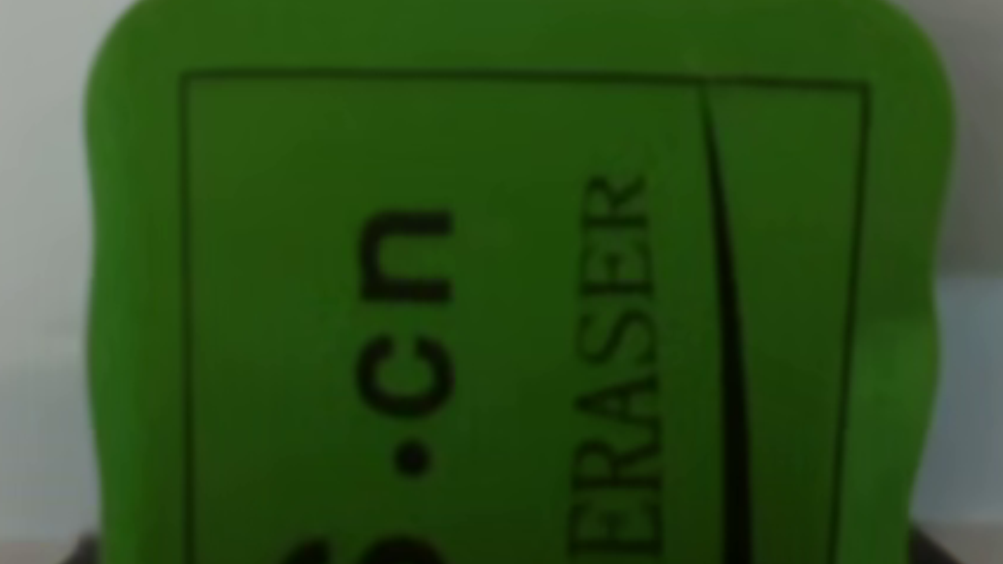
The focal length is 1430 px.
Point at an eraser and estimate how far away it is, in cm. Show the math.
Location: (515, 409)
Opposite edges: (90, 387), (933, 387)
Apparent size = 933 - 90 = 843 px
Physical size: about 5.0 cm
Distance from the camera = focal length * physical size / apparent size = 1430 * 5.0 / 843 = 8.5 cm
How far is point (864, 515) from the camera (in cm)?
8.8
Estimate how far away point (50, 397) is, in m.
0.11
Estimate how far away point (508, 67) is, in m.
0.08
